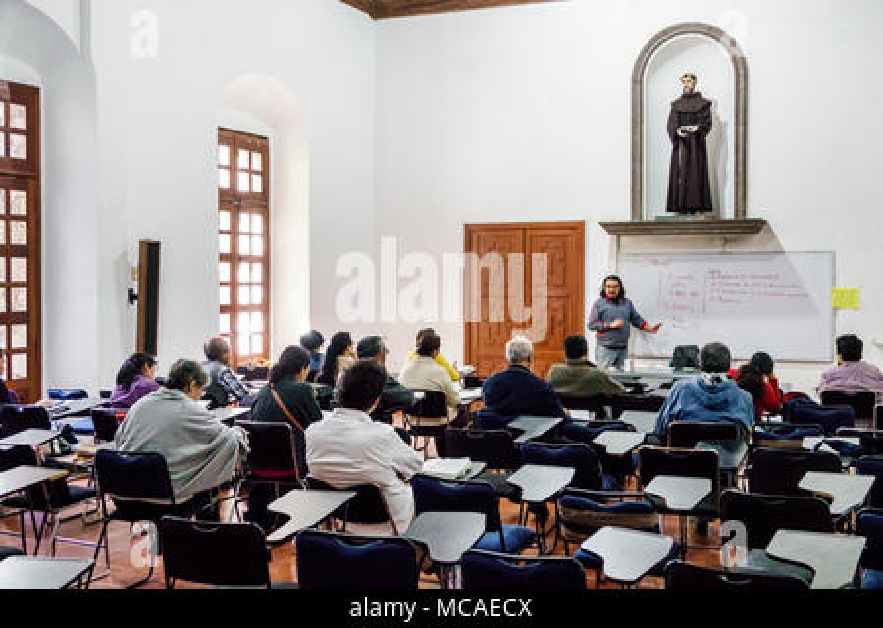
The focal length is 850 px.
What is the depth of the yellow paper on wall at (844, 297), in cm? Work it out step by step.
Opposite edges: (831, 299), (861, 299)
Real size: about 30.3 cm
Size in pixels = 861 - 831 = 30 px
Distance = focal length * real size / size in pixels = 850 * 30.3 / 30 = 858.5 cm
